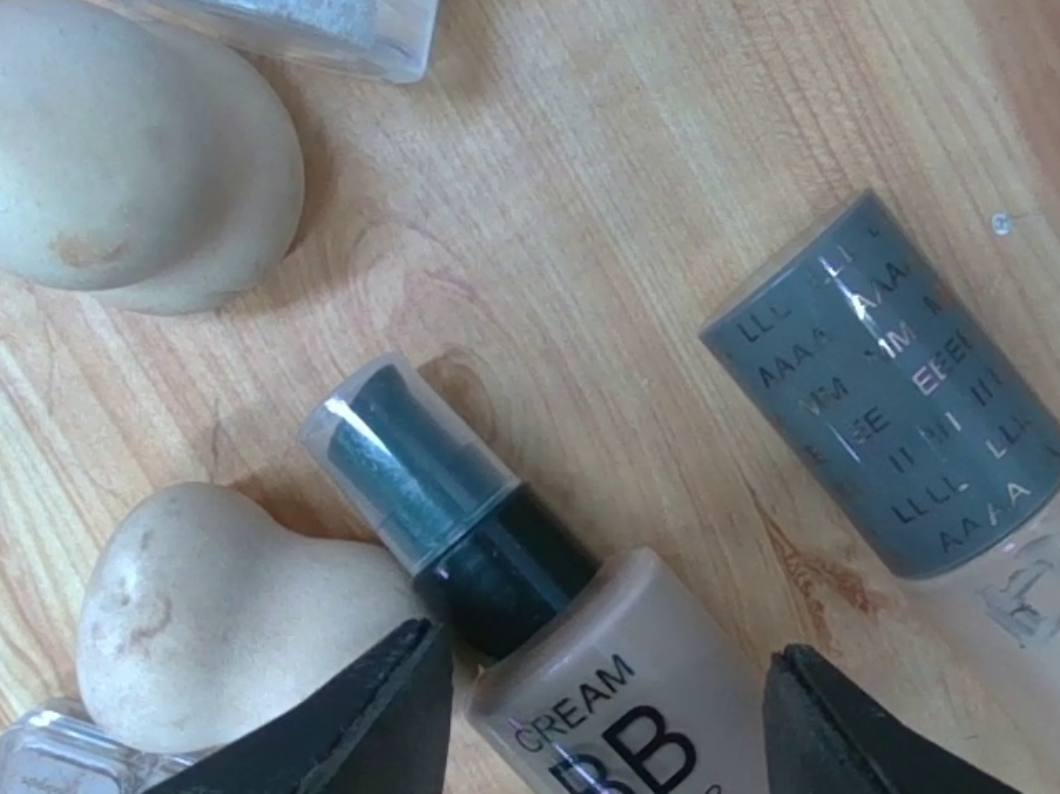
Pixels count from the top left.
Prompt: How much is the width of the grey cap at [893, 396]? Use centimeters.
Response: roughly 2.8cm

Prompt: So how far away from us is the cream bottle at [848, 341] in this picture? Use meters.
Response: The depth is 0.134m.

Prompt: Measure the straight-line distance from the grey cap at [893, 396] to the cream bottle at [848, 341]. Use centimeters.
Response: It's about 0.9cm.

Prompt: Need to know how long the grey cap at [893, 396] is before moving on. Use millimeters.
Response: My estimate is 46mm.

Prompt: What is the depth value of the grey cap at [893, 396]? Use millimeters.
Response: Around 135mm.

